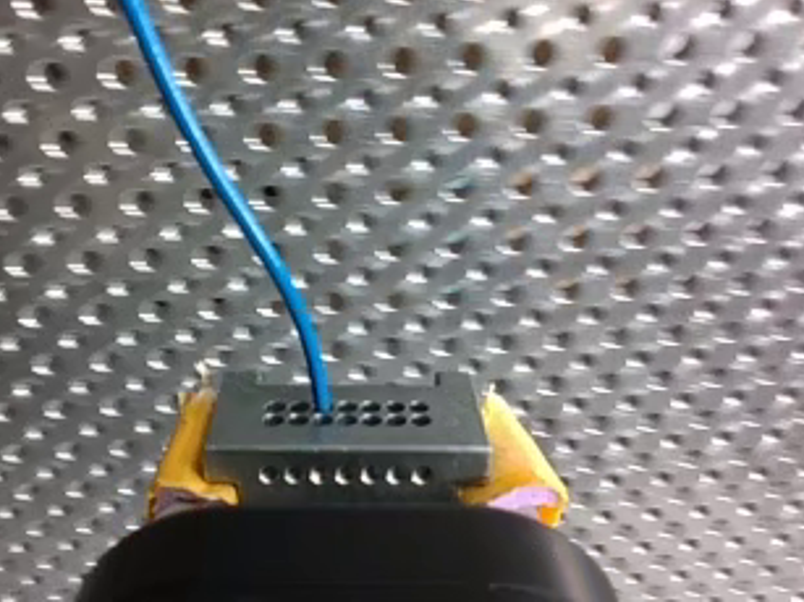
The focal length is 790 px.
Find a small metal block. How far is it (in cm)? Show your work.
Location: (399, 446)
Edge pixels: (208, 438), (485, 438)
Size in pixels = 485 - 208 = 277 px
Actual size ≈ 4.0 cm
Depth = focal length × actual size / size in pixels = 790 × 4.0 / 277 = 11.4 cm
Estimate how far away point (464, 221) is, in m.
0.26
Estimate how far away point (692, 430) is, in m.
0.30
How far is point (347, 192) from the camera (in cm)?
24.9
